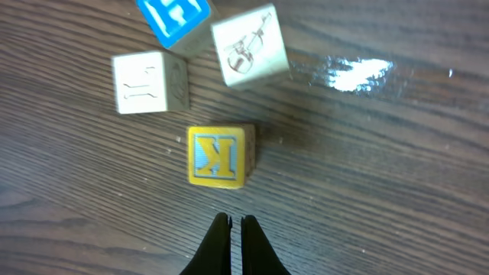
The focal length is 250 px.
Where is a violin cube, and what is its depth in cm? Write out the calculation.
Location: (248, 41)
Opposite edges: (218, 56), (282, 40)
Span in pixels = sqrt((282 - 218)^2 + (56 - 40)^2) = 66 px
Actual span ≈ 3.0 cm
Distance = focal length * actual span / span in pixels = 250 * 3.0 / 66 = 11.4 cm
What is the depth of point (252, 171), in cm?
14.7
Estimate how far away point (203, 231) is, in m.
0.164
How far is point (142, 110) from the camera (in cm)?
13.0
